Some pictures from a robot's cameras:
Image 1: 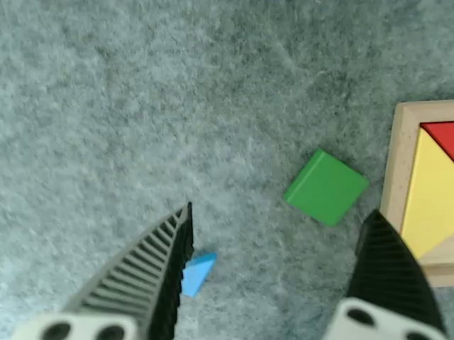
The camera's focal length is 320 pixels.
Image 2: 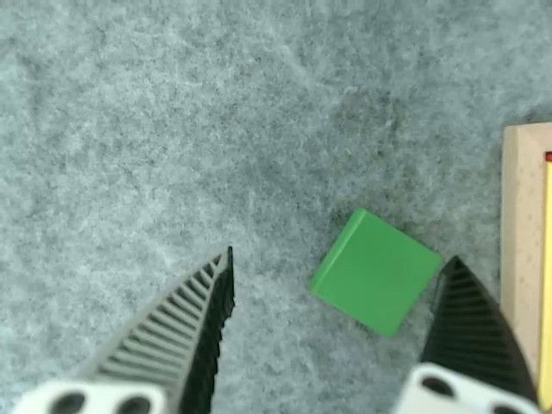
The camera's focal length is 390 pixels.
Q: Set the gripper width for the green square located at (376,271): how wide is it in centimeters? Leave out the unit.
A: 3.4
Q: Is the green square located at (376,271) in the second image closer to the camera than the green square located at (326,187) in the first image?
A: Yes.
